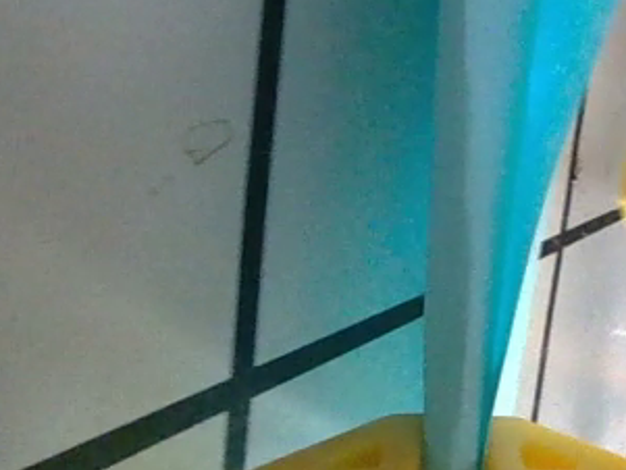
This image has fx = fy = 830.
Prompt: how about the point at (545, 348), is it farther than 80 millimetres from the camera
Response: yes

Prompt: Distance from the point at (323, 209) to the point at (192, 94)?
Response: 28 millimetres

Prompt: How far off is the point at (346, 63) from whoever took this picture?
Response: 100 millimetres

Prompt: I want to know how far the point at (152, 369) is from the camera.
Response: 88 millimetres

